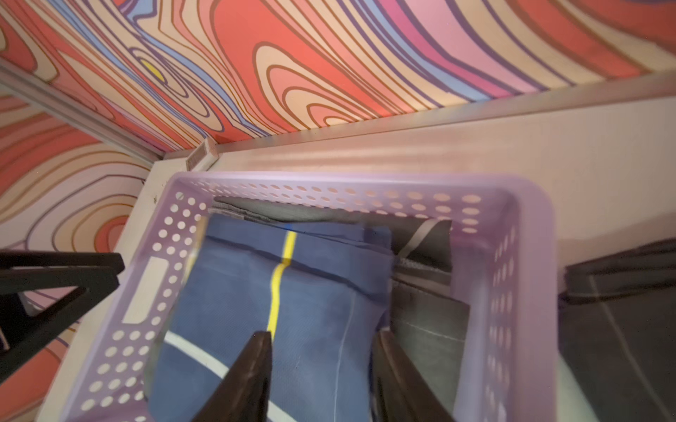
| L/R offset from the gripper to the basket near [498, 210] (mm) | 90 right |
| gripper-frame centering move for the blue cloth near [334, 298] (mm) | 3 right / 37 down |
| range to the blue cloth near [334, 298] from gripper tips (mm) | 71 |
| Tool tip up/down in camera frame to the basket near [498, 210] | up |
